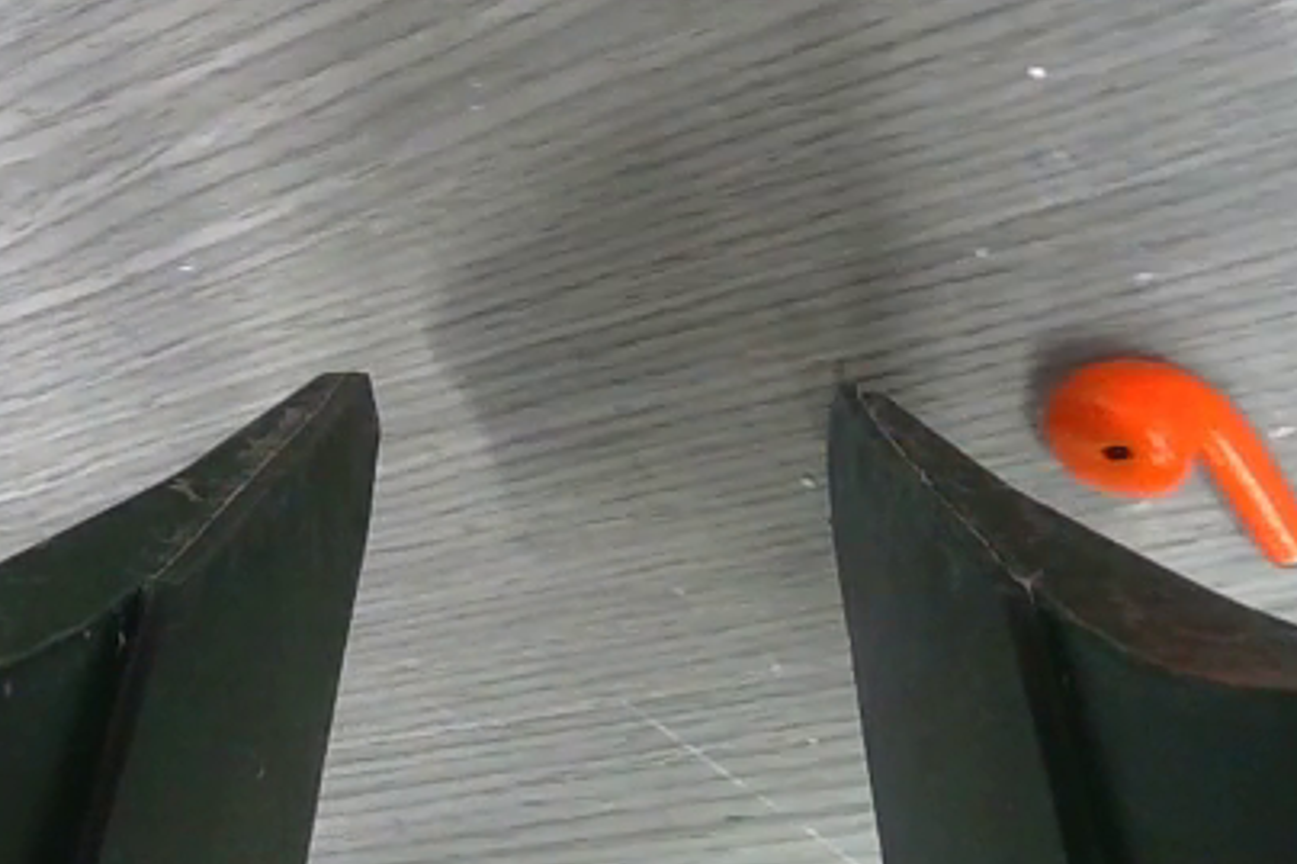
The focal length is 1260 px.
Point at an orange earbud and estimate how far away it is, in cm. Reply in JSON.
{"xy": [1131, 422], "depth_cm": 13.9}
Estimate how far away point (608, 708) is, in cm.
17.1
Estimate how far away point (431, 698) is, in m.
0.18
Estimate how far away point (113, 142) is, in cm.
17.0
